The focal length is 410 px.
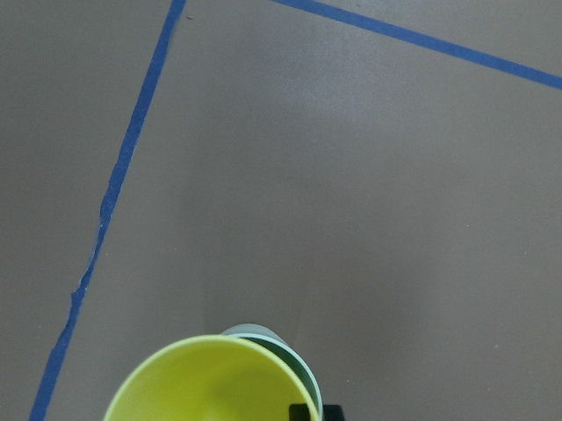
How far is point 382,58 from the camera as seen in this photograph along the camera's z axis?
0.322 metres

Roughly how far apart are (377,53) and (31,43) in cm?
26.4

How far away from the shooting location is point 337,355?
11.87 inches

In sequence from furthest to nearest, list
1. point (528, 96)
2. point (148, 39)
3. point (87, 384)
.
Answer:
point (528, 96), point (148, 39), point (87, 384)

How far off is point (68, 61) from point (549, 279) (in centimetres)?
40.8

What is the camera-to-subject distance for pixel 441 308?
1.020 ft

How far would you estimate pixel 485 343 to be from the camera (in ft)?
1.023

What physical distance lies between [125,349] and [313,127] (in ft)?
0.704

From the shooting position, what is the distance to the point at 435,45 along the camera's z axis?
0.327 m

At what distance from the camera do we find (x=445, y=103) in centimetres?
32.4

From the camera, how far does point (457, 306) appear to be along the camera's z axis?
0.312m

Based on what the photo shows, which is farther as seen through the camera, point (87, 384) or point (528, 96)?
point (528, 96)

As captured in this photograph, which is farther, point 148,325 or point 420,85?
point 420,85

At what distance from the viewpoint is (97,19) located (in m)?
0.307

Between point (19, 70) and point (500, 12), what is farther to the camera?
point (500, 12)

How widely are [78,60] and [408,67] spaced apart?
0.255 metres

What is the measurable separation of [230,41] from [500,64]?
21.9 centimetres

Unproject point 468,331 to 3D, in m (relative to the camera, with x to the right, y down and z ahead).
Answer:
(0.144, 0.094, 0.311)

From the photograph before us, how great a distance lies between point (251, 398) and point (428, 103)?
0.827 feet

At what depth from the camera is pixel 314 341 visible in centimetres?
30.1

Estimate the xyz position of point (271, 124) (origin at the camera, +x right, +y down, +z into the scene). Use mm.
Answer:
(-7, -65, 311)

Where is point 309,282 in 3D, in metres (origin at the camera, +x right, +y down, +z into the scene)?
(0.021, 0.055, 0.304)

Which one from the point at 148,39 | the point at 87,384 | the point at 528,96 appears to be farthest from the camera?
the point at 528,96
